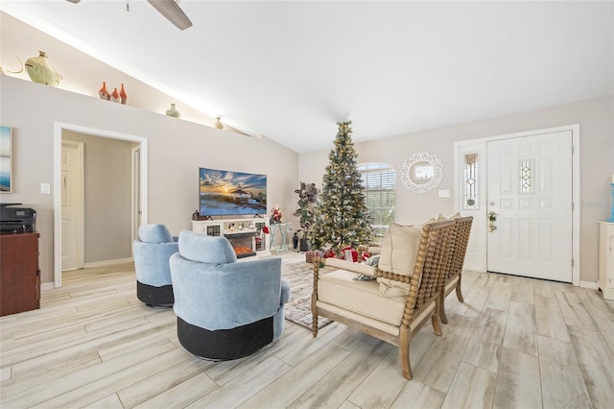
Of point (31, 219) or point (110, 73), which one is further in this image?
point (110, 73)

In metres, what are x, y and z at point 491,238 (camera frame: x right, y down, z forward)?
(2.99, 0.55, 4.09)

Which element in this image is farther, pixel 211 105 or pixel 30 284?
pixel 211 105

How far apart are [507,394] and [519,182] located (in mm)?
3464

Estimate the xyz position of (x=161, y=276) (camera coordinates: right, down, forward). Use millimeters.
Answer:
(-1519, 747, 2646)

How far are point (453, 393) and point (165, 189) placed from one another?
15.5ft

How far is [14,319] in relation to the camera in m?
2.48

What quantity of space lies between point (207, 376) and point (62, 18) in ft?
15.2

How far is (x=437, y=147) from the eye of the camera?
4547 mm

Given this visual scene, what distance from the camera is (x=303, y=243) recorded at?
5.96 meters

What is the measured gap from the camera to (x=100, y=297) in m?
3.05

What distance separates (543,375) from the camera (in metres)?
1.66

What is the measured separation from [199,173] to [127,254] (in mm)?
2186

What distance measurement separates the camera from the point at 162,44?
3.43m

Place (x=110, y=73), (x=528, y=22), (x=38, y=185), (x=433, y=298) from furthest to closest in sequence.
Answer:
(x=110, y=73) → (x=38, y=185) → (x=528, y=22) → (x=433, y=298)

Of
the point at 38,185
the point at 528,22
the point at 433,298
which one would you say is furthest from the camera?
the point at 38,185

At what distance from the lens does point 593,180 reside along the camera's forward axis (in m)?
3.38

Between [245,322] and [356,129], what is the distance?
4.20m

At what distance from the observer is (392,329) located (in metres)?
1.67

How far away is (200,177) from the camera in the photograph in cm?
471

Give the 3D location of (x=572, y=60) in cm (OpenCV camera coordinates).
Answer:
(295, -160, 281)

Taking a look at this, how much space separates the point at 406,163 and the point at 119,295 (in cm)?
497
